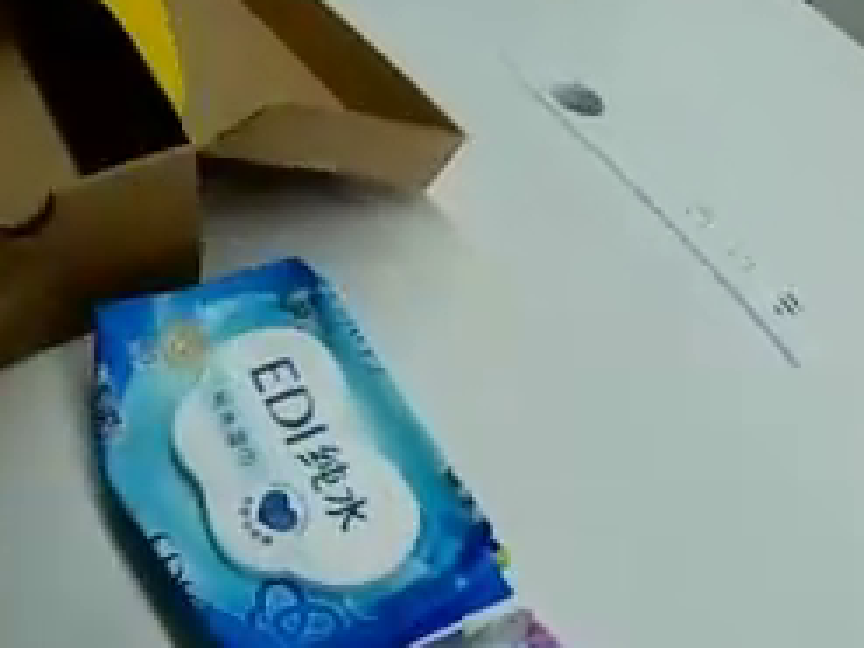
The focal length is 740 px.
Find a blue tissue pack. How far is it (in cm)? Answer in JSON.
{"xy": [299, 506], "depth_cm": 26.1}
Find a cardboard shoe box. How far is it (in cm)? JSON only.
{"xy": [5, 243], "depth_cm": 26.5}
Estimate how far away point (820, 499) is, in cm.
33.2
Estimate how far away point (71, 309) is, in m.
0.31
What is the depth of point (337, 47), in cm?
43.6
